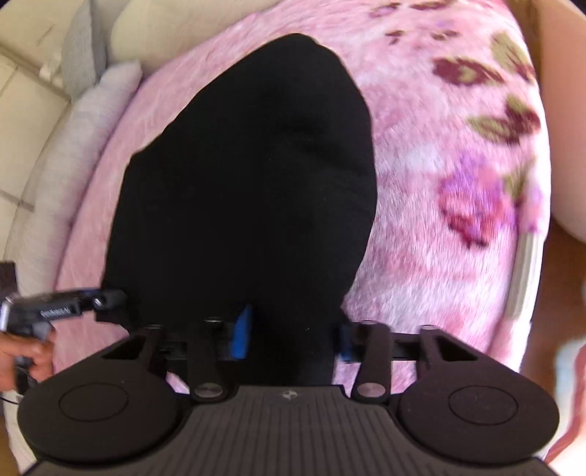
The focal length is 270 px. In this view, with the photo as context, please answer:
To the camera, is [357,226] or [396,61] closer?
[357,226]

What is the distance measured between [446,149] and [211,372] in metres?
0.19

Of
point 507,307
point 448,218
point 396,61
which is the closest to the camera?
point 507,307

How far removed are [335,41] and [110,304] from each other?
39.2 centimetres

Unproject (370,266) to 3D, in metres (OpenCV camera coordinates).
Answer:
(0.049, 0.009, 0.171)

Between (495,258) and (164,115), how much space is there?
1.793 feet

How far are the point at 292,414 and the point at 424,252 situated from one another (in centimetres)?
13.8

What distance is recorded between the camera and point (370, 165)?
0.454 ft

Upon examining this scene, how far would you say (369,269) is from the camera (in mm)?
171

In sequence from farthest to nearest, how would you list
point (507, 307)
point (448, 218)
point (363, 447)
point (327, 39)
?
point (327, 39)
point (448, 218)
point (507, 307)
point (363, 447)

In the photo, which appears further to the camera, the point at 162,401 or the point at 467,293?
the point at 467,293

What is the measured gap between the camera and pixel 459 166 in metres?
0.15

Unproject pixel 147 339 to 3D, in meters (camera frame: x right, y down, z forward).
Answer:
(-0.045, 0.027, 0.073)

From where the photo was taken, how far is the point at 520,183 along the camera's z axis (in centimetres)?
12.6

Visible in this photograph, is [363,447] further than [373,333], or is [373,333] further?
[373,333]

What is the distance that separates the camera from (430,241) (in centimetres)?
15.4

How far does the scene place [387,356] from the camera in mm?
68

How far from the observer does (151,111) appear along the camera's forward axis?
0.50 meters

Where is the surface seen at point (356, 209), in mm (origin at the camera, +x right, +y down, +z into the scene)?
(32, -22, 135)

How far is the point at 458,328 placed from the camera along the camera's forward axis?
0.437 feet

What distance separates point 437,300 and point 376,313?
0.127 ft

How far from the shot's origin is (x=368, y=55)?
0.21m

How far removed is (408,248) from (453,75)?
156 mm
